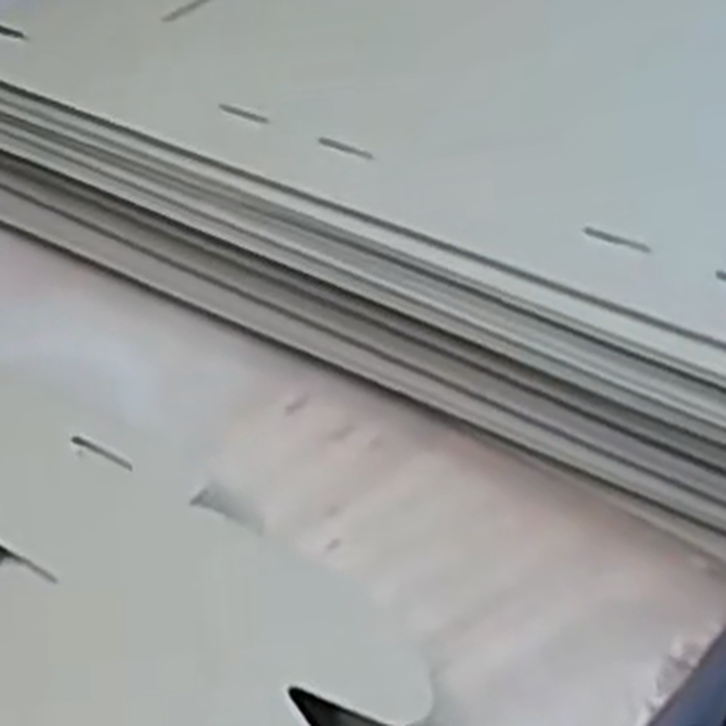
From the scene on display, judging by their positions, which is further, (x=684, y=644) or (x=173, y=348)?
(x=173, y=348)

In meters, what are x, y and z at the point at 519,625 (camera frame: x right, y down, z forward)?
(0.057, 0.095, 0.476)

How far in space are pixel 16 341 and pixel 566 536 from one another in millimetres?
259

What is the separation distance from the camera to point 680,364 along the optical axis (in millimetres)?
522

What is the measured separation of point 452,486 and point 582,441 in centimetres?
5.6

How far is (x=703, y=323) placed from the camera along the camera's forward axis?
52.4 centimetres

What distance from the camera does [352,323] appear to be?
582 mm

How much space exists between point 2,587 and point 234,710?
0.100 meters

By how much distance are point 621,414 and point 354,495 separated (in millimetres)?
113

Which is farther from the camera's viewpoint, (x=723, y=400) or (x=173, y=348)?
(x=173, y=348)

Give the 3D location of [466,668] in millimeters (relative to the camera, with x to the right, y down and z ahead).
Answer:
(36, 106, 458)

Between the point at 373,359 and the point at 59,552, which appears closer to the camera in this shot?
the point at 59,552

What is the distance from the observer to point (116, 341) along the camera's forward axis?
58.9 centimetres

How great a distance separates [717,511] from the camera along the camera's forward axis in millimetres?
505

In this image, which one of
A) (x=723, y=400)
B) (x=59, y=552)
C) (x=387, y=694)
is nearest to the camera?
(x=387, y=694)

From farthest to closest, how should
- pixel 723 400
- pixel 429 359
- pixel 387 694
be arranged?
pixel 429 359
pixel 723 400
pixel 387 694

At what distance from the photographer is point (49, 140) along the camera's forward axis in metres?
0.651

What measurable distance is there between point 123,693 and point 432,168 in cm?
28.5

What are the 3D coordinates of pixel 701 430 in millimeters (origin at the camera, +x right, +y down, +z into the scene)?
(133, 27, 513)

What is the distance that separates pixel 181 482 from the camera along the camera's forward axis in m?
0.496

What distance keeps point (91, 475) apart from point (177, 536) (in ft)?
0.152

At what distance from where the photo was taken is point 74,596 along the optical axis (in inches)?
17.69

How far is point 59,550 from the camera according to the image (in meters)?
0.465
